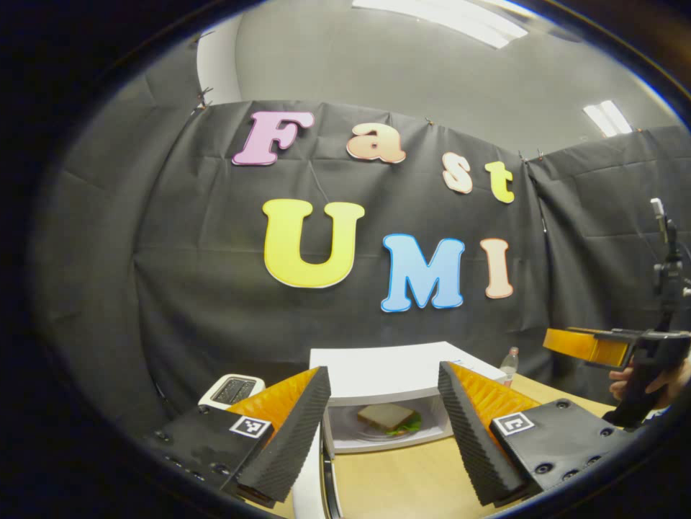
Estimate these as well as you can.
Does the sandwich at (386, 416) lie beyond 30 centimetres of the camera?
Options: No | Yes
Yes
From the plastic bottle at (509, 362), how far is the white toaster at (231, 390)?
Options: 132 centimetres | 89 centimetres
89 centimetres
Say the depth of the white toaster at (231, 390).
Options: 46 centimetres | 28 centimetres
46 centimetres
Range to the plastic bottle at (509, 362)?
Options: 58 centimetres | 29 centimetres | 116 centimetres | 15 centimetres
58 centimetres
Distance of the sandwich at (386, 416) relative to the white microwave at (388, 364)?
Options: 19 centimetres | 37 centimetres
19 centimetres
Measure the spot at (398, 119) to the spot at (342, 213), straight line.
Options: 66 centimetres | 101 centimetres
66 centimetres
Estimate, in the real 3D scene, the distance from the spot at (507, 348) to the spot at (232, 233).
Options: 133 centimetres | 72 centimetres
133 centimetres
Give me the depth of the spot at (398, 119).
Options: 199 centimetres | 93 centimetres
93 centimetres
